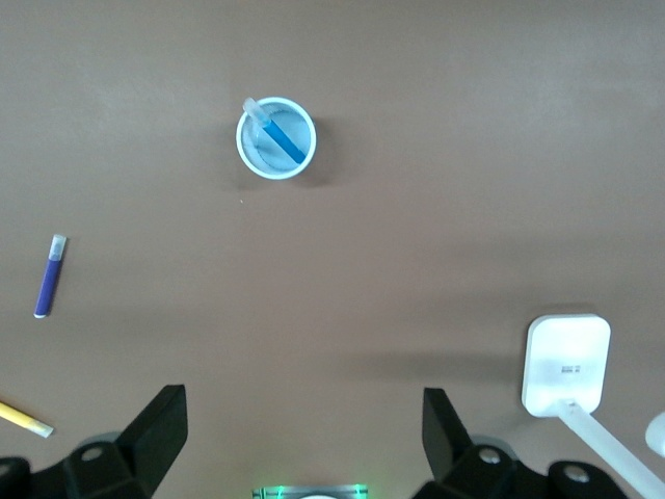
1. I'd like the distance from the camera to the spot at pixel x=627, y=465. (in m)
That's 0.486 m.
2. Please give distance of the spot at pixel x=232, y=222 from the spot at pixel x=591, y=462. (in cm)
Around 70.2 cm, point to point.
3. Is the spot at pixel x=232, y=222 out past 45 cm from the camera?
yes
